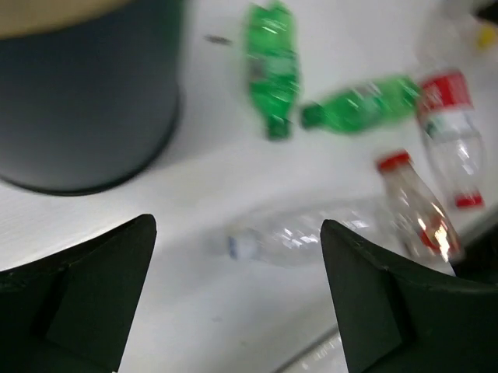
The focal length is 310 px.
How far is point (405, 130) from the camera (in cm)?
45.0
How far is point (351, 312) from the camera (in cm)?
10.4
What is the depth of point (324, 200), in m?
0.388
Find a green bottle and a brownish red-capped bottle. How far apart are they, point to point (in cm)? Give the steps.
Green bottle: at (270, 33), depth ≈ 35.0 cm
Brownish red-capped bottle: at (428, 235), depth ≈ 38.4 cm
Offset across the image ≈ 31.2 cm
Depth offset = 38.4 - 35.0 = 3.4 cm
Distance = sqrt(offset across the image^2 + depth offset^2) = sqrt(31.2^2 + 3.4^2) = 31.4 cm
